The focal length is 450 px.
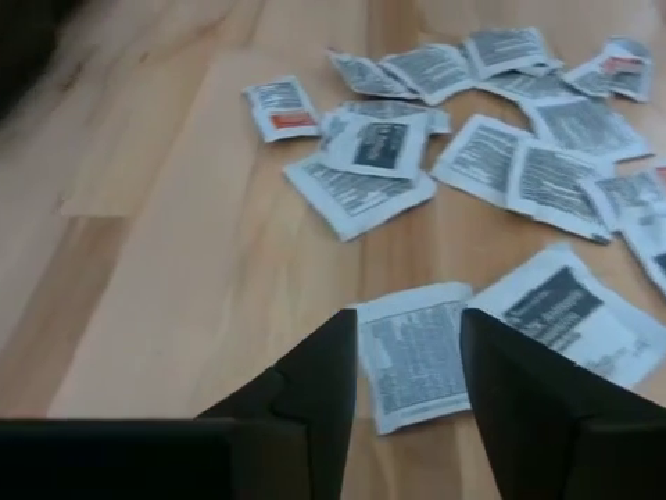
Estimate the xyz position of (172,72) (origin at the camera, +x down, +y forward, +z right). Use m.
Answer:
(-0.107, 0.280, -0.096)

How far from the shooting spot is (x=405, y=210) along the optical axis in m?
0.20

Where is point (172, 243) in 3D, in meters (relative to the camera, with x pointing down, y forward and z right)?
(-0.003, 0.192, -0.066)

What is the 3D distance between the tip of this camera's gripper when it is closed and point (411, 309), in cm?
5.6

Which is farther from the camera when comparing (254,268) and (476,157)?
(476,157)

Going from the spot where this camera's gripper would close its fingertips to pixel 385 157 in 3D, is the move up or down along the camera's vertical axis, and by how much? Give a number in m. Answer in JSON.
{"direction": "up", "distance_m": 0.063}

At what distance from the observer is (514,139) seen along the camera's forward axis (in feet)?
0.72

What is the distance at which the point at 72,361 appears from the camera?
0.16m

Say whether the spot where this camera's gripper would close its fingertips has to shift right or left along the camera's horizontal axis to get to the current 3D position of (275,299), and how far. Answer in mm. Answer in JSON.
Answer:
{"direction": "left", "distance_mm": 41}

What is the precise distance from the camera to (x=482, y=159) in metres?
0.21

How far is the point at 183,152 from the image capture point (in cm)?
23.1

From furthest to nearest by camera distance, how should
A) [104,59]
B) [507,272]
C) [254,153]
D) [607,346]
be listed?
[104,59] > [254,153] > [507,272] > [607,346]

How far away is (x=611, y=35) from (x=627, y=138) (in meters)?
0.12

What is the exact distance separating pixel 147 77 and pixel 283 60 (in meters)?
0.08

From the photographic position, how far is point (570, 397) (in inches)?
2.40

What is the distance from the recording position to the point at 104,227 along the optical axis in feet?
0.66

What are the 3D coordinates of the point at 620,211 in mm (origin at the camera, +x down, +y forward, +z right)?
(-17, 183, 124)

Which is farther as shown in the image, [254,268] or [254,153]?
[254,153]

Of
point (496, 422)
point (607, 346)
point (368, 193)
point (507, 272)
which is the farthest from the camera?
point (368, 193)

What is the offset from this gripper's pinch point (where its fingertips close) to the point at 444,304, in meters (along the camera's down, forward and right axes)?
(0.000, 0.055, 0.022)

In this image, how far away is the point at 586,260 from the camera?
0.17 metres

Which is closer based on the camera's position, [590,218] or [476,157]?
[590,218]

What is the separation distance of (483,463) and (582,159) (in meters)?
0.15

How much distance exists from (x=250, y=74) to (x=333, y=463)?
24.9cm

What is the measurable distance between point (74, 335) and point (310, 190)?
0.11 metres

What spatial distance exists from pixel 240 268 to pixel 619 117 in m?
0.21

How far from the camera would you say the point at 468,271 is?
17.4cm
